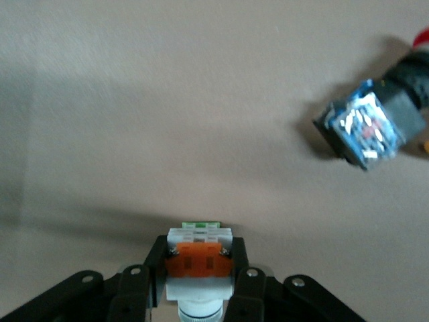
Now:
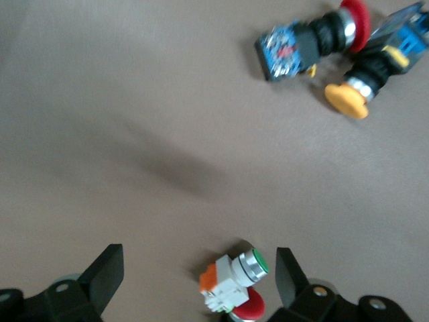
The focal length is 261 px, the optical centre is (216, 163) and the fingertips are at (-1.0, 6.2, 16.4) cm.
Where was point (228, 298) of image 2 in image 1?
out of view
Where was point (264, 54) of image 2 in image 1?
[344, 141]
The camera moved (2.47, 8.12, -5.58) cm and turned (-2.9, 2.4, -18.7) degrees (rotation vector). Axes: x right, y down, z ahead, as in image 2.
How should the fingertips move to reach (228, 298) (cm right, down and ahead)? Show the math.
In image 1: out of view, so can't triangulate
Depth by eye ≈ 22.9 cm
Right of the camera ≈ 1.0 cm
Down from the camera ≈ 12.0 cm
From the fingertips = (right, down, depth) - fingertips = (1.0, 12.0, 22.9) - (-1.0, 6.2, 16.4) = (2.0, 5.8, 6.5) cm
If I closed now, would that point be between the fingertips? no
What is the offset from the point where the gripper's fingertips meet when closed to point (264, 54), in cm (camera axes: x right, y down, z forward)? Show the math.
In image 1: (344, 141)
Lens distortion: small
Corrected for the turn = (344, 141) rotated by (2.9, -2.4, 18.7) degrees = (333, 168)
Shift in y = 168 - 54 = 114 px
Pixels from centre = 168 - 163 = 5 px
Depth = (focal length · move down - pixels from centre · move ahead) / shift = (261 · 8.12 - 5 · (-5.58)) / 114 = (2119.32 - (-27.9)) / 114 = 2147.22 / 114 = 18.8 cm
Right of the camera = (x - centre x) · depth / focal length = (264 - 216) · 18.8 / 261 = 3.5 cm
Down from the camera = (y - centre y) · depth / focal length = (54 - 163) · 18.8 / 261 = -7.9 cm
From the fingertips = (right, down, depth) - fingertips = (3.5, -7.9, 18.8) - (-1.0, 6.2, 16.4) = (4.5, -14.1, 2.4) cm
If I closed now, would that point be between the fingertips? no
